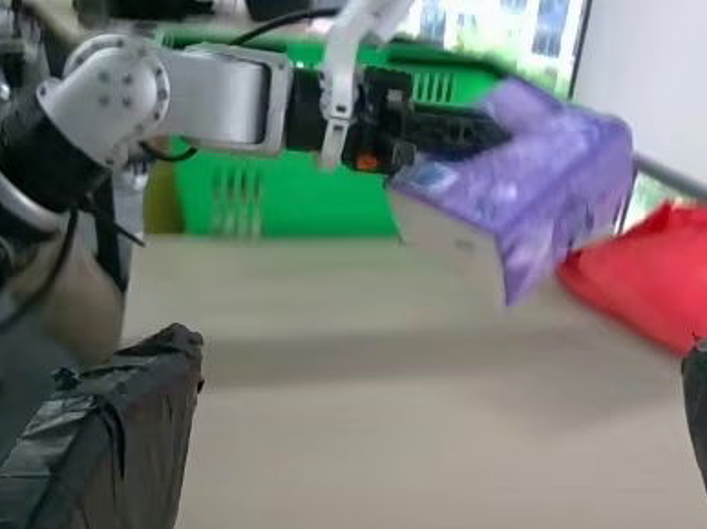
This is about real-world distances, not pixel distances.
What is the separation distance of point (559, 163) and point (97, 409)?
0.34m

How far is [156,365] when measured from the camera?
0.09m

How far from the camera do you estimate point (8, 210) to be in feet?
1.27

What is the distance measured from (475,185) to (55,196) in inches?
8.81

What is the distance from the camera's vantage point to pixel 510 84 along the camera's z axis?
426mm

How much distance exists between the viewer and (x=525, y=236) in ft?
1.19

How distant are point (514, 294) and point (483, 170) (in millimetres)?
67

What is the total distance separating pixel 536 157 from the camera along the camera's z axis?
383mm

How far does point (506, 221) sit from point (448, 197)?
3.4cm

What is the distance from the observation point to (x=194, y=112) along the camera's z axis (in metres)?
0.39

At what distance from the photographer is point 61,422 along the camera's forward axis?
2.72 inches

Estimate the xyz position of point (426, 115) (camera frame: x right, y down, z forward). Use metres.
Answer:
(0.040, -0.081, 0.399)

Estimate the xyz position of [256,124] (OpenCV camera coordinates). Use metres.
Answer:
(-0.053, -0.077, 0.403)

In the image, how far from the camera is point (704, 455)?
93mm

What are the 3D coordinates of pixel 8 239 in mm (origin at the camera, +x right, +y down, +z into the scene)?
(-186, -13, 393)

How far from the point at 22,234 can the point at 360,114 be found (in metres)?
0.20

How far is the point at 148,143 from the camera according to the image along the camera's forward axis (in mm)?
397
